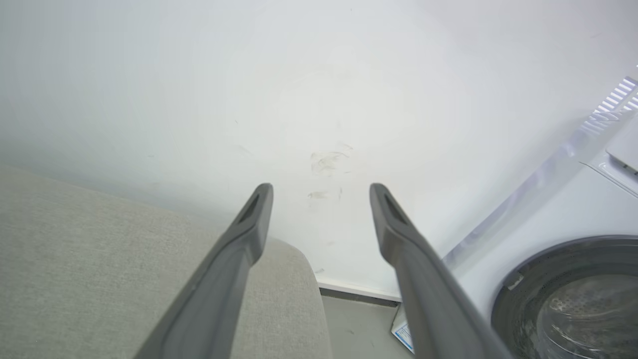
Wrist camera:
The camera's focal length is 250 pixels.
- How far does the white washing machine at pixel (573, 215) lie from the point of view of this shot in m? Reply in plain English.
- 0.492 meters, roughly.
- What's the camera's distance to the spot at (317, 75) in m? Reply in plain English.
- It's 0.459 meters away.
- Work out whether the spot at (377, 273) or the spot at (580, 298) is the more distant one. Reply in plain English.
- The spot at (377, 273) is the farther one.
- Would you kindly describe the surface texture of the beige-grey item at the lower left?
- Woven, fabric-like texture
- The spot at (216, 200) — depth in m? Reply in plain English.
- Looks like 0.573 meters.
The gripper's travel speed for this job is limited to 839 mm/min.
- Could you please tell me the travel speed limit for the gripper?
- 839 mm/min
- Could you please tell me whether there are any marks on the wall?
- Yes, there are some scuff marks on the wall.
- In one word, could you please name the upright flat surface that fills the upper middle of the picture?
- Wall
